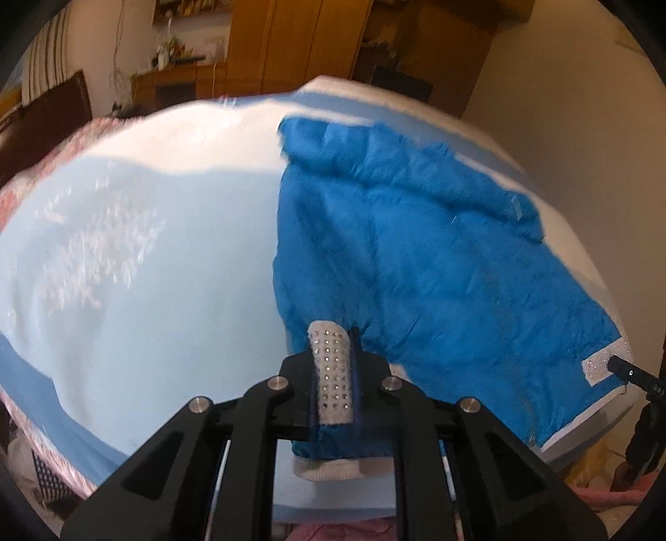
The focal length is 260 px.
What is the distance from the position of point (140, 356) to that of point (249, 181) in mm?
237

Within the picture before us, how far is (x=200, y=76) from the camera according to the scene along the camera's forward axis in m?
1.575

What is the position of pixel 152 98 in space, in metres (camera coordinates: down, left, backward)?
(-1.790, 1.859, -1.627)

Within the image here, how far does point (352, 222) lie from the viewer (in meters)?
0.253

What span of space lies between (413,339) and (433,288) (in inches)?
2.28

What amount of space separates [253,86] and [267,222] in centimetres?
225.9

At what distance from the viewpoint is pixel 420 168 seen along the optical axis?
35.1 cm

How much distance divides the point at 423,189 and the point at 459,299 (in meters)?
0.176

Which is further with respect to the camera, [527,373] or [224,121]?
[224,121]

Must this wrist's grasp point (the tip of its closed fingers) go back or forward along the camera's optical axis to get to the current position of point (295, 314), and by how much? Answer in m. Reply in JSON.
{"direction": "forward", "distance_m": 0.041}

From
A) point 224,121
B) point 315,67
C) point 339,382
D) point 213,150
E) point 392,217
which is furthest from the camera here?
point 315,67

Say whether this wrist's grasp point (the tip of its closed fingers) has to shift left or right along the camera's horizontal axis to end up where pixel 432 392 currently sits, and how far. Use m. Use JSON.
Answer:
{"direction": "right", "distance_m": 0.070}

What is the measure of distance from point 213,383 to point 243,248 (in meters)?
0.129

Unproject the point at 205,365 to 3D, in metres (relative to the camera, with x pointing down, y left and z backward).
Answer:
(0.067, 0.093, -0.160)

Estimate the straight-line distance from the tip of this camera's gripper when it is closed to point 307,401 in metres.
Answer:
0.058

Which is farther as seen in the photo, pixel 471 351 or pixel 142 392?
pixel 471 351

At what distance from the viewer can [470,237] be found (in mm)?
289

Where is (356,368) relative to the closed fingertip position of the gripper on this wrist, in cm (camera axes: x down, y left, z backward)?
(0.1, -0.9, 3.9)

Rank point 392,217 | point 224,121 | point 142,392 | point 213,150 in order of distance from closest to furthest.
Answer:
point 142,392 < point 392,217 < point 213,150 < point 224,121

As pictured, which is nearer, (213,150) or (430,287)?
(430,287)

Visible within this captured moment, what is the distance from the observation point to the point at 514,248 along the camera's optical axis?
0.980ft

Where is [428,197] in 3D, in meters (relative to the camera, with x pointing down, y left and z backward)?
(-0.104, -0.129, -0.325)

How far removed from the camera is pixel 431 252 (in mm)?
247

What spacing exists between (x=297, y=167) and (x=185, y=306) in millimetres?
213

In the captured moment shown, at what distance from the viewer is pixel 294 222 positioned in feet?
0.749

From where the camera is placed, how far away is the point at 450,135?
2.383 ft

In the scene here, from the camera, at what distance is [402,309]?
206mm
